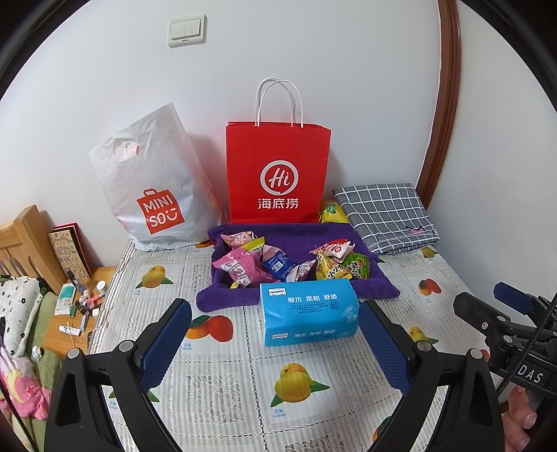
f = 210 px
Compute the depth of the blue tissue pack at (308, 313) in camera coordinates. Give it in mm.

295 millimetres

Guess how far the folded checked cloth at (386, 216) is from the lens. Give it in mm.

577 millimetres

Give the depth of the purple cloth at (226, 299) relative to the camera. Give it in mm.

353 millimetres

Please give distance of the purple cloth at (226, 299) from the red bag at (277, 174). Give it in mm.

279 millimetres

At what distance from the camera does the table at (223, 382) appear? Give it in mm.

250 millimetres

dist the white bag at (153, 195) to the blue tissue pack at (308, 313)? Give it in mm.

369 millimetres

